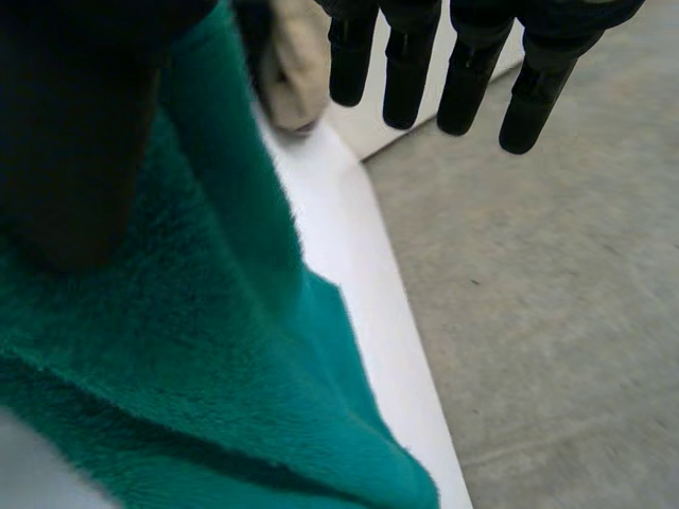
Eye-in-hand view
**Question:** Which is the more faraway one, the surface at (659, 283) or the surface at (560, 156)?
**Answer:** The surface at (560, 156).

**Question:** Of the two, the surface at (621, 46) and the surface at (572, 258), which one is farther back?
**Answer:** The surface at (621, 46).

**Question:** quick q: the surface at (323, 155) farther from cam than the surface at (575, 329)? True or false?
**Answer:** True.

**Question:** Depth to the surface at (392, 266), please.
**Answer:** 63.7 cm.

